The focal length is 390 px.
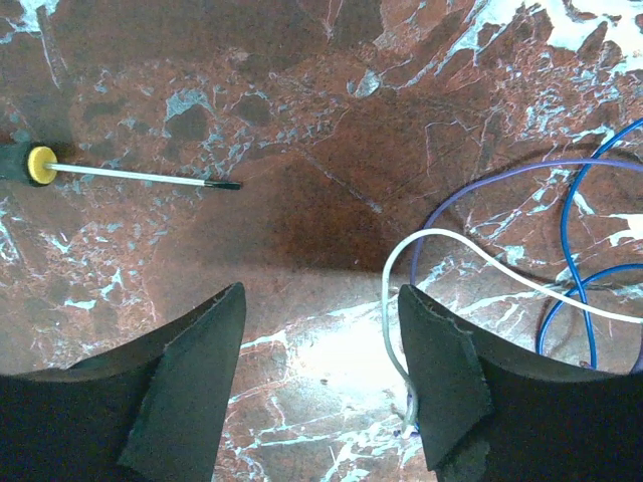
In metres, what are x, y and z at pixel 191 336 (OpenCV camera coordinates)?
(-0.033, 0.024, 0.098)

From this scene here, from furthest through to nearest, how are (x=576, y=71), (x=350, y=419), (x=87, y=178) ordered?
(x=350, y=419) > (x=87, y=178) > (x=576, y=71)

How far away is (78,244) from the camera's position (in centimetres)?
17.0

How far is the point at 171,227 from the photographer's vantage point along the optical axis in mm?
164

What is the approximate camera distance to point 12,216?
0.168 metres

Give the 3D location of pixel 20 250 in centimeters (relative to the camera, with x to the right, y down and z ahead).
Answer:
(-13.4, 0.4, 17.3)

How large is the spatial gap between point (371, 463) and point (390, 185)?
134mm

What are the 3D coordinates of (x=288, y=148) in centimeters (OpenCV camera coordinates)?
(-1.3, -3.6, 15.2)

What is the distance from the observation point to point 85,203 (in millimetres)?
164

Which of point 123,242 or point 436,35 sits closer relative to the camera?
point 436,35

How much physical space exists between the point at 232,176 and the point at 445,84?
87mm

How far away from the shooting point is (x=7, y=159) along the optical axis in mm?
145

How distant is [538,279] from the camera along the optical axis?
0.158 meters

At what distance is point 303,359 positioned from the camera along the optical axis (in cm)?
17.6

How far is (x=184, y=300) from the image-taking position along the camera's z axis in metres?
0.173

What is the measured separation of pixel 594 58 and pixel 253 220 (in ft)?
0.450

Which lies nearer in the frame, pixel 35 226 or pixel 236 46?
pixel 236 46

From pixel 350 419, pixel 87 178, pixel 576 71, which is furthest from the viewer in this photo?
pixel 350 419

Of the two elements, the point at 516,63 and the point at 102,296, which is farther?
the point at 102,296

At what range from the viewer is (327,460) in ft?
0.624

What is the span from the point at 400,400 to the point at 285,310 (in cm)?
6.7

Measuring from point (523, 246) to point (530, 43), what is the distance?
0.074 meters

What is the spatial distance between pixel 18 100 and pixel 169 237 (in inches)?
3.11
